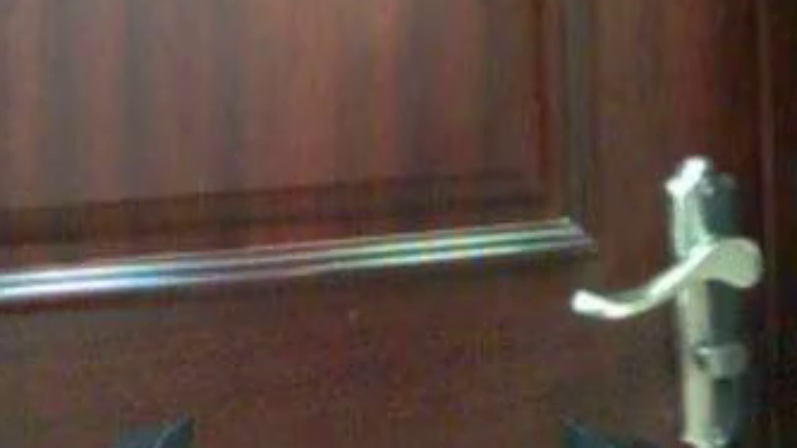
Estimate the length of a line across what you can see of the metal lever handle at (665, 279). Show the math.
Actual size ≈ 12.3 cm
Edges: (574, 303), (759, 256)
Size in pixels = √((759 - 574)² + (303 - 256)²) = 191 px
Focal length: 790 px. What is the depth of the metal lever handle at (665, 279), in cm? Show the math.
Distance from the camera = focal length × actual size / size in pixels = 790 × 12.3 / 191 = 50.9 cm
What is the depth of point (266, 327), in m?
0.525
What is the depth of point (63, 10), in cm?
52.0
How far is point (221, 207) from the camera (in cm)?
52.5
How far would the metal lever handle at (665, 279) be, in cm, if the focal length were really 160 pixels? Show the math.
Distance from the camera = focal length × actual size / size in pixels = 160 × 12.3 / 191 = 10.3 cm
